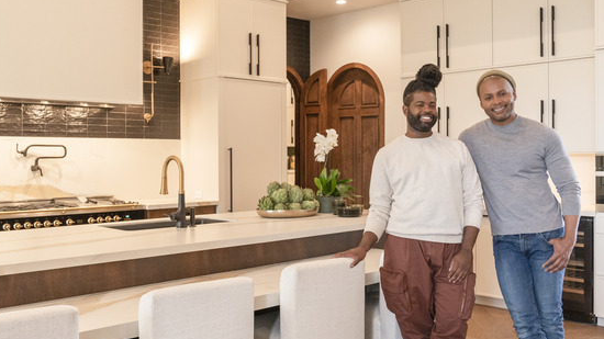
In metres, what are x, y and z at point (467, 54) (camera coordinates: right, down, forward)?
(1.42, -0.99, 5.61)

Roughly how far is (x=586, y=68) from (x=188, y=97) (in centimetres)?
342

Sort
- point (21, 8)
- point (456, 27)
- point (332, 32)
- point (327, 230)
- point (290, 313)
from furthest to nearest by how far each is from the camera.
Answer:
point (332, 32)
point (456, 27)
point (21, 8)
point (327, 230)
point (290, 313)

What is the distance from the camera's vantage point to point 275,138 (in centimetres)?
620

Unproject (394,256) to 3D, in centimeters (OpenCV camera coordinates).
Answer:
(40, 38, 281)

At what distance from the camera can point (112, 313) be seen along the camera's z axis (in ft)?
7.59

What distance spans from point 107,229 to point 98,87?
2058mm

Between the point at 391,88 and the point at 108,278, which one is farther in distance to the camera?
the point at 391,88

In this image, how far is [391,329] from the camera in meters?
3.03

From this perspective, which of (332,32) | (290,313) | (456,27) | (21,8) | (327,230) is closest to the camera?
(290,313)

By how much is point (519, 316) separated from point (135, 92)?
3.57 metres

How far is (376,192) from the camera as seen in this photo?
294 centimetres

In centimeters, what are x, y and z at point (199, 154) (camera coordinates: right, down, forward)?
(-94, -14, 598)

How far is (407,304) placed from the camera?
2.75 m

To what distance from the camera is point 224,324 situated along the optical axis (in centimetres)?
217

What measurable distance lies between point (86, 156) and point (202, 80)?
3.99ft

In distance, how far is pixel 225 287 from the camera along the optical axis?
2.17m

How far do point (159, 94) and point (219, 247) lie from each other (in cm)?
339

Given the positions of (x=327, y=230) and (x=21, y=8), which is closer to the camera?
(x=327, y=230)

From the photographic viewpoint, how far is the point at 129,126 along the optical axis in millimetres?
5836

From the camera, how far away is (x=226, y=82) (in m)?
5.78

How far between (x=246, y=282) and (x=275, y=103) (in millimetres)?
4081
